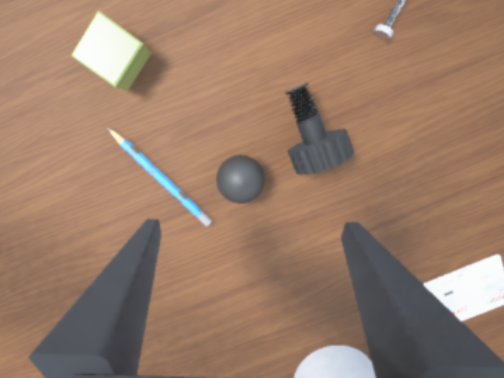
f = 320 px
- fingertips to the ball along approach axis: 8.5 centimeters.
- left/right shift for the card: Right 22.9 centimeters.
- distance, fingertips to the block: 16.3 centimeters.
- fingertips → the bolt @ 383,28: 20.6 centimeters.
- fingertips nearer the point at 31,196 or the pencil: The pencil.
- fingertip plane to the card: 8.0 centimeters.
